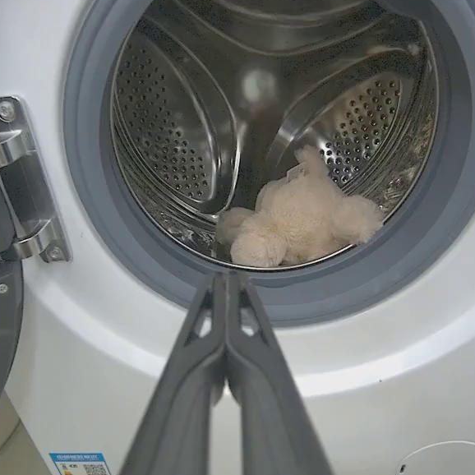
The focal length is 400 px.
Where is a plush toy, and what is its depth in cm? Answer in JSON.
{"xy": [308, 219], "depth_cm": 47.4}
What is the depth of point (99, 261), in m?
0.371
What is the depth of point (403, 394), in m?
0.419
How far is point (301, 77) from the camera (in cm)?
63.3
